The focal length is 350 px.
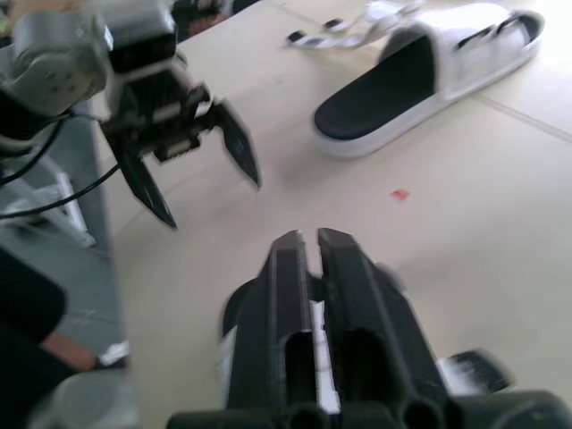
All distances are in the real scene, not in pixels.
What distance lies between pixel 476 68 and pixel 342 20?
249mm

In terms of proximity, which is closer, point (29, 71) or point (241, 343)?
point (241, 343)

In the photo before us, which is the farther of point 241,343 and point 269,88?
point 269,88

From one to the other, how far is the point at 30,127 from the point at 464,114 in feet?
1.144

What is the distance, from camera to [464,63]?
0.281m

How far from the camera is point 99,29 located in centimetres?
18.7

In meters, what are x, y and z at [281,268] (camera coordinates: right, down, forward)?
(-0.001, 0.012, 0.078)

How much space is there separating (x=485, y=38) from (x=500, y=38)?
1.6 centimetres

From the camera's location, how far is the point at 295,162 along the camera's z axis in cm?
30.9

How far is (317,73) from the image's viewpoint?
0.400 m

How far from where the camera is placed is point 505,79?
288 millimetres

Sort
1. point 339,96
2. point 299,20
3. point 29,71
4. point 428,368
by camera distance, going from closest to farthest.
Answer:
1. point 428,368
2. point 29,71
3. point 339,96
4. point 299,20

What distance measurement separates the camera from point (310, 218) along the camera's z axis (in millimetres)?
263

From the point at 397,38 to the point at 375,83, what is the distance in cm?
4.7

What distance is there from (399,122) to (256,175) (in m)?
0.130

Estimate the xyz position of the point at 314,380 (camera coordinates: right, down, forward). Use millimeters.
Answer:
(6, 31, 65)

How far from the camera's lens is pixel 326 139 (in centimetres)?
30.0

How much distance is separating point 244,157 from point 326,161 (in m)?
0.073

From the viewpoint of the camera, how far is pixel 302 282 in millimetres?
73

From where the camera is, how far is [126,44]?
0.192 meters

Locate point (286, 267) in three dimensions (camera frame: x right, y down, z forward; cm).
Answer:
(0.0, 1.2, 7.8)

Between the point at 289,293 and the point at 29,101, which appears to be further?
the point at 29,101

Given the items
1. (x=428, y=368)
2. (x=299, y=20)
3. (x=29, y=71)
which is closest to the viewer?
(x=428, y=368)
